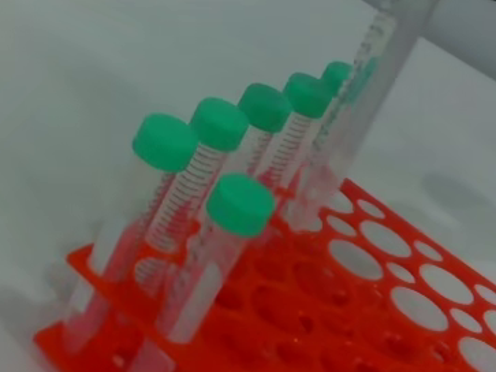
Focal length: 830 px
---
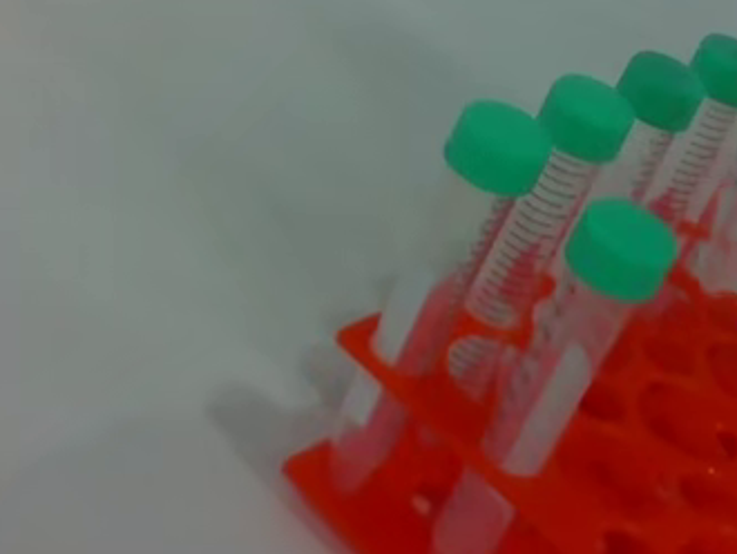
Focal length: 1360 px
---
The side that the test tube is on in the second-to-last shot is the left.
